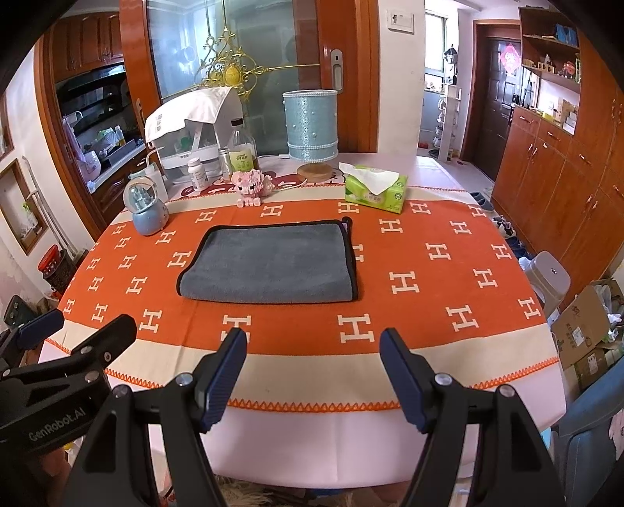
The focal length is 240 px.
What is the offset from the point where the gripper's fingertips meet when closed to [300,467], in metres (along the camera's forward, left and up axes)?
(0.073, 0.016, -0.191)

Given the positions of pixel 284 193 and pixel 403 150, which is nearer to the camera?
pixel 284 193

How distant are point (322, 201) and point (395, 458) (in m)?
0.521

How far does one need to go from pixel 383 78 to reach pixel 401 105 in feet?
0.371

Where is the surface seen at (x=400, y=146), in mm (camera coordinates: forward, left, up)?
(751, -321, 445)

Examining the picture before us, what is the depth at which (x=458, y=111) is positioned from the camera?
2071mm

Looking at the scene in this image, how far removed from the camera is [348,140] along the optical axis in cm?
75.1

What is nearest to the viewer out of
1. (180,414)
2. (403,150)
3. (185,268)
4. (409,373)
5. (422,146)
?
(180,414)

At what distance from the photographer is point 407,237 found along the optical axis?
0.445 metres

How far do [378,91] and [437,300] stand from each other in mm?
687

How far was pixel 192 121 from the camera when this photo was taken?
54.6cm

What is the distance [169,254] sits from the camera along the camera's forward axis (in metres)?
0.458

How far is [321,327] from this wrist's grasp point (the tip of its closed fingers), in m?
0.206

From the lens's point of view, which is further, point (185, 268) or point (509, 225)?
point (509, 225)

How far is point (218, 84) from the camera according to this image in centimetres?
59.7

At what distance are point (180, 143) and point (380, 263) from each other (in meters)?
0.725

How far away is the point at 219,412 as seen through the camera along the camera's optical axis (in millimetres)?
79

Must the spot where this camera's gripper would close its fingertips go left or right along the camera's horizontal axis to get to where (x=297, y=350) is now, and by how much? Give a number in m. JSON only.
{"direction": "left", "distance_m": 0.022}

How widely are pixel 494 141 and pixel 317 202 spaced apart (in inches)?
117.22

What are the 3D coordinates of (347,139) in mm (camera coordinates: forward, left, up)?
(751, -121, 454)

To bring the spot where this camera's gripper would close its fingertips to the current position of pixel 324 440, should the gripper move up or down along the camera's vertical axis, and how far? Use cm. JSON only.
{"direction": "down", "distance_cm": 16.4}

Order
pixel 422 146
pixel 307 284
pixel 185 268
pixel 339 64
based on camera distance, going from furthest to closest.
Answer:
pixel 422 146 → pixel 339 64 → pixel 185 268 → pixel 307 284

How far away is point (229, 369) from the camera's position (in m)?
0.095

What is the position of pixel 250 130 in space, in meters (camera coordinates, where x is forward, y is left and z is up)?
(0.750, 0.228, 0.507)

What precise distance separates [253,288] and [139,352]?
0.233 m

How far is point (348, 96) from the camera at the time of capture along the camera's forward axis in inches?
25.07

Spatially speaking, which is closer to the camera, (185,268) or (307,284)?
(307,284)
